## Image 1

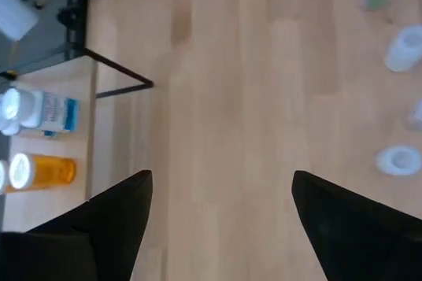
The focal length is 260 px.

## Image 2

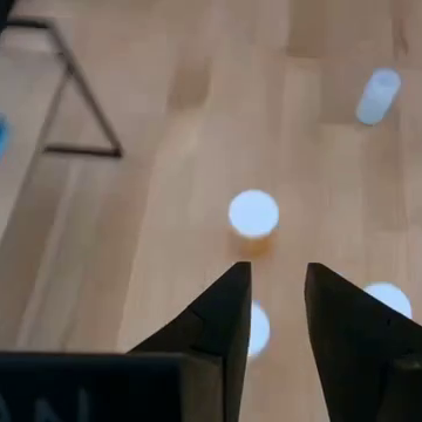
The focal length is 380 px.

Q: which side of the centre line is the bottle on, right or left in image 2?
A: Right.
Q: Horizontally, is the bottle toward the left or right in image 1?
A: Left.
